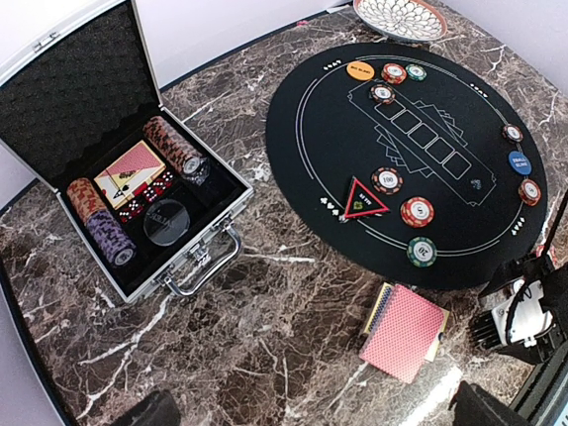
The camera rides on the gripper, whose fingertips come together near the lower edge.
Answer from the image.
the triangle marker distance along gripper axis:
35.1 cm.
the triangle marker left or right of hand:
Right.
